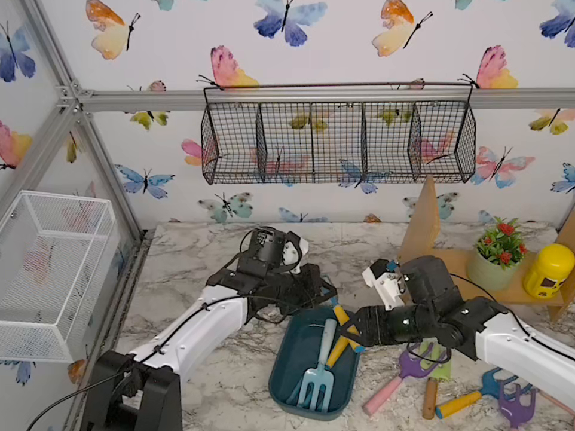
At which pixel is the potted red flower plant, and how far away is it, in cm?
(503, 234), 90.1 cm
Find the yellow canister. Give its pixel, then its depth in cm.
(553, 263), 92.1 cm
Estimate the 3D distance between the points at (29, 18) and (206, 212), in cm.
55.0
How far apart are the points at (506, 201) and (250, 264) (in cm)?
77.5
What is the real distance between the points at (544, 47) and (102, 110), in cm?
93.4
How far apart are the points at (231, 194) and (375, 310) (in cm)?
63.9
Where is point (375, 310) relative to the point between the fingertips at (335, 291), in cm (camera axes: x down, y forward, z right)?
2.6, -14.3, 6.3
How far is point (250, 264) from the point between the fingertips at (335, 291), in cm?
21.9
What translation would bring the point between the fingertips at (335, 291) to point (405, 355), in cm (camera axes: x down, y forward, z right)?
14.4, 10.3, 15.5
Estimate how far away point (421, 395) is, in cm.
93.4
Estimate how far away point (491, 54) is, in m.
0.918
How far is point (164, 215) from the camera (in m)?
1.243
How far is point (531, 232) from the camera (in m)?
1.231
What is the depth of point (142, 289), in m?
1.112
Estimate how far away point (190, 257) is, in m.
1.181
